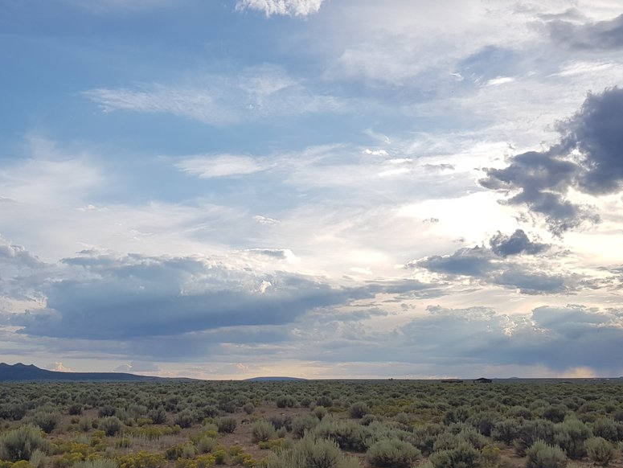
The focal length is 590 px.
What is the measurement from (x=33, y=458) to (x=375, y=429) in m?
11.5

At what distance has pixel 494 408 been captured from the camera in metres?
30.5

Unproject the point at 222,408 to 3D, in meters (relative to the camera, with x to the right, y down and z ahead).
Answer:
(-4.94, 9.67, 31.59)

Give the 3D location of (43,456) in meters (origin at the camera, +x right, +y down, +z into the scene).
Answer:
(-7.64, 6.39, 15.79)

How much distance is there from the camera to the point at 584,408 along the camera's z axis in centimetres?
3022

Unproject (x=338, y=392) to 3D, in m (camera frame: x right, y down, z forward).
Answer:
(2.08, 12.65, 46.47)

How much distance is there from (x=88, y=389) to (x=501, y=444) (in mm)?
39927

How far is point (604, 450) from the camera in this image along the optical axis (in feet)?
57.4

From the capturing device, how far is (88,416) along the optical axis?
29391mm

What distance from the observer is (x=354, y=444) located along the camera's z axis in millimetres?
19511

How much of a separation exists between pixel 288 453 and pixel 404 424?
13.1 metres

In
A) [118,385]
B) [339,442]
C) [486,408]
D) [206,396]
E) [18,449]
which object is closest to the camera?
[18,449]

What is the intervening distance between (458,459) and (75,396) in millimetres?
29657

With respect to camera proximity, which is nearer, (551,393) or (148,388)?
(551,393)

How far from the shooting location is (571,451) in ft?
61.6

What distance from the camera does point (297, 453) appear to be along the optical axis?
12.3 metres

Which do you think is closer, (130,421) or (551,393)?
(130,421)

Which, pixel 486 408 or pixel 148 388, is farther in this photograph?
pixel 148 388

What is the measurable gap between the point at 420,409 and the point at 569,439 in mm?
12049

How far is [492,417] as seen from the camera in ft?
82.8

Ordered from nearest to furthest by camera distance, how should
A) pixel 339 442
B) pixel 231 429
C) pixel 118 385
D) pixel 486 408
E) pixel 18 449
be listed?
pixel 18 449, pixel 339 442, pixel 231 429, pixel 486 408, pixel 118 385

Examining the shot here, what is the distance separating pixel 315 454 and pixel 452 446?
7.12 m

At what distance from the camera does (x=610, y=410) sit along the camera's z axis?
29.9 meters
